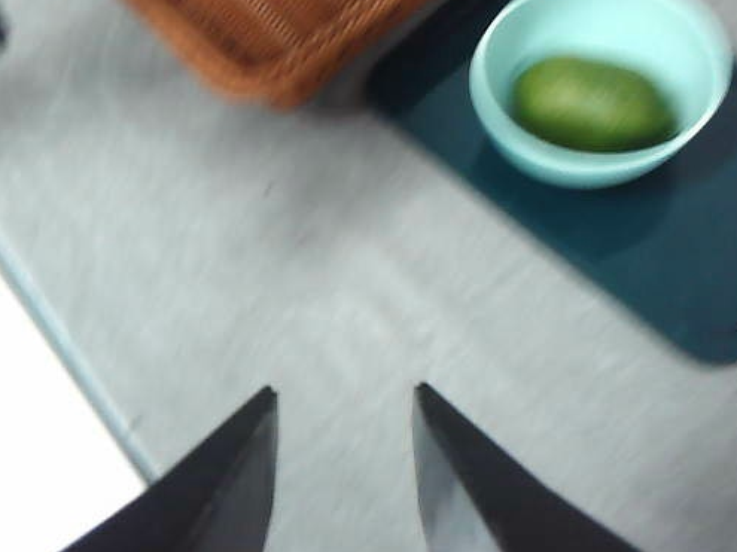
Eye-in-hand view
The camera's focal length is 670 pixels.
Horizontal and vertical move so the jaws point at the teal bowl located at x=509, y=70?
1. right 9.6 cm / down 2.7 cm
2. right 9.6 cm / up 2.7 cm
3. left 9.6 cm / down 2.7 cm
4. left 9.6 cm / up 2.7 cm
2. right 9.6 cm / up 2.7 cm
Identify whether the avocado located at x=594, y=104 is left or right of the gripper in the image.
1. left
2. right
2. right
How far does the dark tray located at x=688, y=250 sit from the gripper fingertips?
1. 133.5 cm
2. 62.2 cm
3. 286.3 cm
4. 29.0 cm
4. 29.0 cm
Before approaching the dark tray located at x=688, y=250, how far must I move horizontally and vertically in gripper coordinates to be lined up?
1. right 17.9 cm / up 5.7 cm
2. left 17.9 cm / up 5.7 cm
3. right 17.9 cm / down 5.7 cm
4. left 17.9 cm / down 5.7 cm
3. right 17.9 cm / down 5.7 cm
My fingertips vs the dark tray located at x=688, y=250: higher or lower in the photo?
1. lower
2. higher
1. lower
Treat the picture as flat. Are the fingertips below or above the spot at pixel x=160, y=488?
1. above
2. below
1. above
